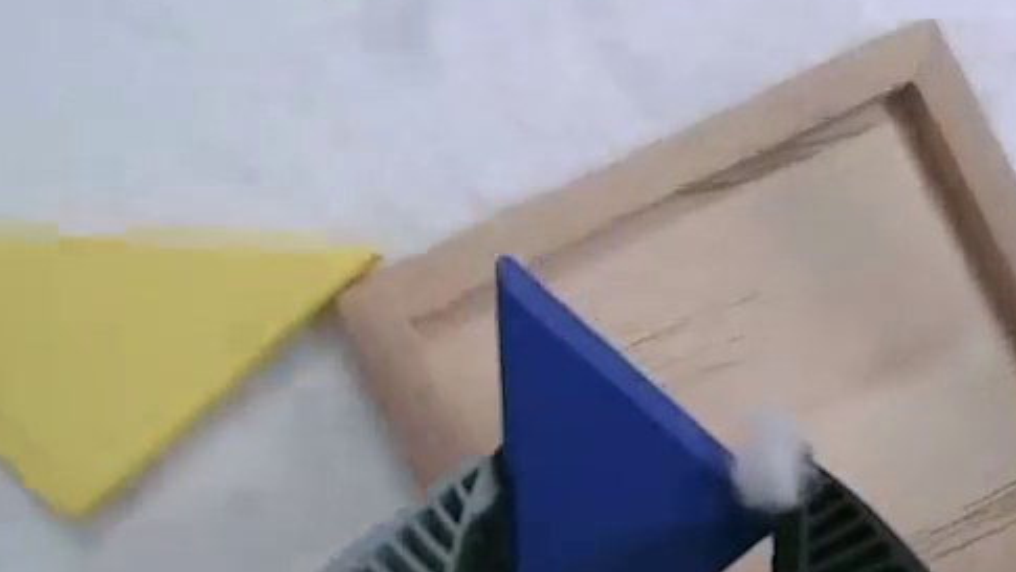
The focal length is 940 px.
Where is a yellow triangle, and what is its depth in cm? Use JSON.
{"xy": [116, 353], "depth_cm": 16.1}
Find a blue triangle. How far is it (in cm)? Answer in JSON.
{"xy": [606, 489], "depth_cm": 11.4}
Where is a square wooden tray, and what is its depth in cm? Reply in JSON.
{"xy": [1014, 344], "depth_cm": 18.0}
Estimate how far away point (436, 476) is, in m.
0.171
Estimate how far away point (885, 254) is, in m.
0.182
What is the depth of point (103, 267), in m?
0.163
